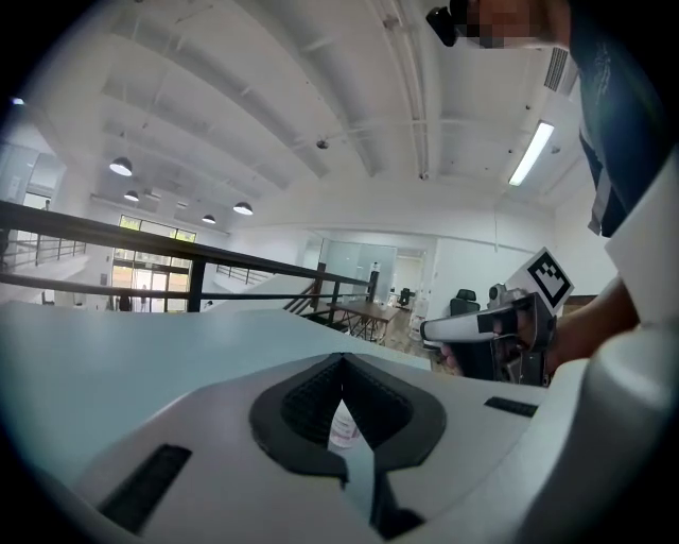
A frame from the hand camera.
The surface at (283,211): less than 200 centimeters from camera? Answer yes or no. no
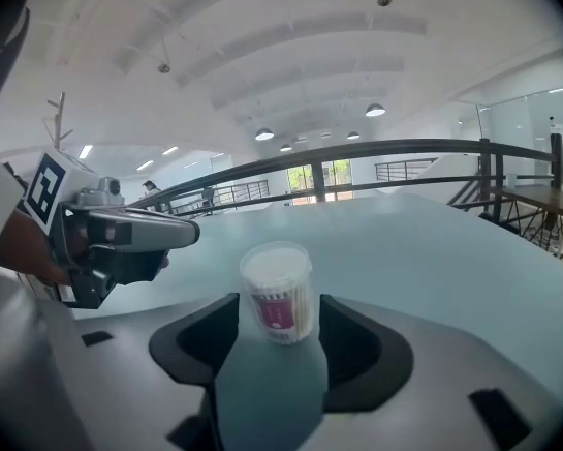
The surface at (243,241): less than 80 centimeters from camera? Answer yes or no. yes
